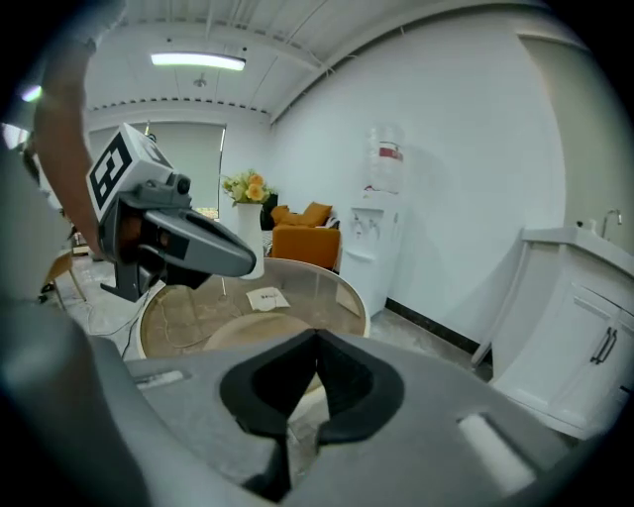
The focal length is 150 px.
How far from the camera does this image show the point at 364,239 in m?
0.965

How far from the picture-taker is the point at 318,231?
54.69 inches

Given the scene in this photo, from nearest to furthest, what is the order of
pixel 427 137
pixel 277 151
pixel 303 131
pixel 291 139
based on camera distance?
pixel 427 137, pixel 303 131, pixel 291 139, pixel 277 151

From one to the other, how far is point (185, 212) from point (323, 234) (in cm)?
131.7

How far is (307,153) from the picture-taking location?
192.9cm

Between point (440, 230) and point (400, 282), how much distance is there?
0.480 meters

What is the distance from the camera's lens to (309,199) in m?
1.974

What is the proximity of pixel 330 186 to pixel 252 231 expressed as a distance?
1412 mm

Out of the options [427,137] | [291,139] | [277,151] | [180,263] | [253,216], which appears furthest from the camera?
[277,151]

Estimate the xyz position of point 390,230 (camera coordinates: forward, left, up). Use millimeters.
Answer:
(876, -449, 144)

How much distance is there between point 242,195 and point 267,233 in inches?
62.52

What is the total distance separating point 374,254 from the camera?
2.925 feet

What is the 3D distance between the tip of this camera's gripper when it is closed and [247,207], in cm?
41.9

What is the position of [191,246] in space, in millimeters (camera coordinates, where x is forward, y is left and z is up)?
(100, 103, 6)

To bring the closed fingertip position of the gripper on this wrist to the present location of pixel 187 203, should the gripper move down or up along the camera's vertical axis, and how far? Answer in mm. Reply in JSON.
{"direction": "up", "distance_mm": 114}

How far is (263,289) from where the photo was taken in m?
0.403

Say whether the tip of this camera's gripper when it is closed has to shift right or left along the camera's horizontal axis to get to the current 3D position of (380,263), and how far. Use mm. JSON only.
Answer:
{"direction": "right", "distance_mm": 395}

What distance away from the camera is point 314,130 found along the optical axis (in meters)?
1.754

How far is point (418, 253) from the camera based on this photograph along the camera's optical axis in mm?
935

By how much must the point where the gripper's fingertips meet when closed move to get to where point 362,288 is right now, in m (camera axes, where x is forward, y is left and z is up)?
(0.877, -0.301, -0.189)

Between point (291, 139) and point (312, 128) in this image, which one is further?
point (291, 139)

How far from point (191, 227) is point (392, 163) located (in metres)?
1.060

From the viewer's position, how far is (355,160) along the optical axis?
4.291 ft

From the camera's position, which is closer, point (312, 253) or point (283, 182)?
point (312, 253)

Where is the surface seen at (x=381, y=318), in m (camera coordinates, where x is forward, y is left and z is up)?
(1.034, -0.478, -0.496)

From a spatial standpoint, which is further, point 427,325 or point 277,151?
point 277,151

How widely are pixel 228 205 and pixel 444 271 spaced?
365.7cm
